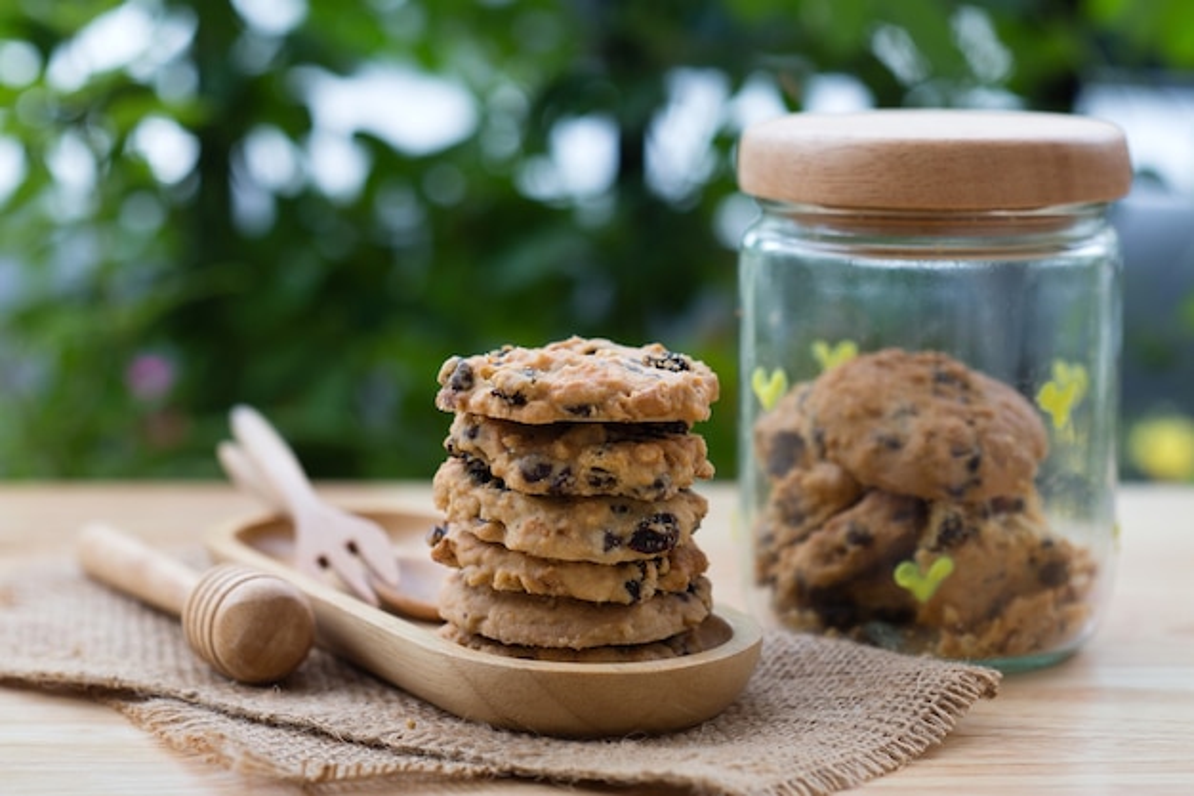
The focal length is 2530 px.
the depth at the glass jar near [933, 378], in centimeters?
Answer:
65.6 cm
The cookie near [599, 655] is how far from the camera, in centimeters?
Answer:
59.6 cm
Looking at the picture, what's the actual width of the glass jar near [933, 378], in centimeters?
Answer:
9.8 cm
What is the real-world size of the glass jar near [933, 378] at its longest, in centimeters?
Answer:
14.1 cm
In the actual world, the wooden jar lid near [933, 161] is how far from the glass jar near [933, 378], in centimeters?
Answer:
6.1 cm
